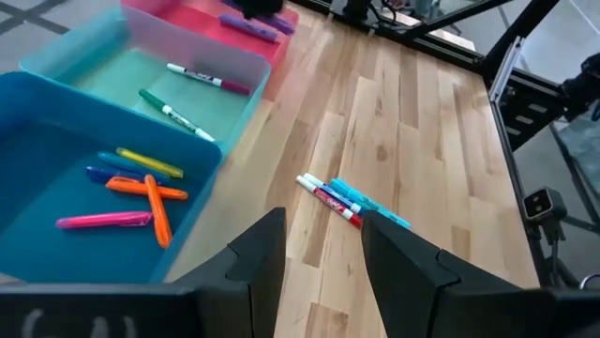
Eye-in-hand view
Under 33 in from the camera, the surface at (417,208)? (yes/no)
Yes
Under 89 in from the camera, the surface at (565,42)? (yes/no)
No
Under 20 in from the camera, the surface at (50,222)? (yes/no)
Yes
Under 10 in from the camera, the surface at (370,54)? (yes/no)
No
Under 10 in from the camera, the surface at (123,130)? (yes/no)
No
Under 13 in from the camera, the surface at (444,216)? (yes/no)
No
